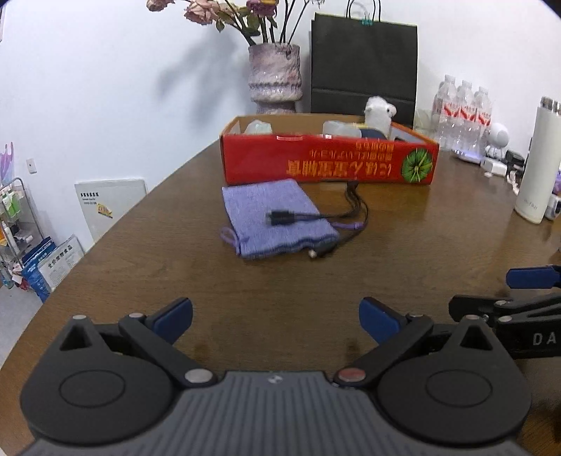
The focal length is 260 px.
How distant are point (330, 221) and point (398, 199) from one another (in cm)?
11.7

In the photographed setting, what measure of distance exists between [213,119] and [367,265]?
2.167 ft

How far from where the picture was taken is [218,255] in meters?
0.224

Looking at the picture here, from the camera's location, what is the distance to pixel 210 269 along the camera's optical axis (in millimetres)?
209

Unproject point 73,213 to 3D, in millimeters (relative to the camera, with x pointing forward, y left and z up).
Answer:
(970, 975, 106)

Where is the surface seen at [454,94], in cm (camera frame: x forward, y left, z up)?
(51.2, -48.3, 38.3)

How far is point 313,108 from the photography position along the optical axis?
543 mm

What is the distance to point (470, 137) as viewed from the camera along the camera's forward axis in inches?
21.91

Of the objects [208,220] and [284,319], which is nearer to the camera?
[284,319]

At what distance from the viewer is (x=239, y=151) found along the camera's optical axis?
1.049ft

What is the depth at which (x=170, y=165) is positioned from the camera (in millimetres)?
789

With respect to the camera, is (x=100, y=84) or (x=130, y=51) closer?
(x=130, y=51)

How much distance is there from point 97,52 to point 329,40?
77.0cm

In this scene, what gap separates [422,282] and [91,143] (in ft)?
3.550

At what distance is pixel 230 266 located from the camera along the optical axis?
212mm

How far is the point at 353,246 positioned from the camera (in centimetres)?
23.2

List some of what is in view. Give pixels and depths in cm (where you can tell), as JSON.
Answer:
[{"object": "black paper bag", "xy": [364, 66], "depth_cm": 47.7}, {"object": "red cardboard box", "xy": [325, 161], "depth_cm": 33.3}, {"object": "purple knitted pouch", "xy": [255, 206], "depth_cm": 29.0}, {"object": "black multi-head charging cable", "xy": [283, 218]}, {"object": "white plush toy", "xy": [379, 114], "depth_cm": 43.9}]

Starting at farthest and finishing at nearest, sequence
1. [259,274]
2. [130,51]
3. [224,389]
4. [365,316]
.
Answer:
[130,51] > [259,274] > [365,316] > [224,389]
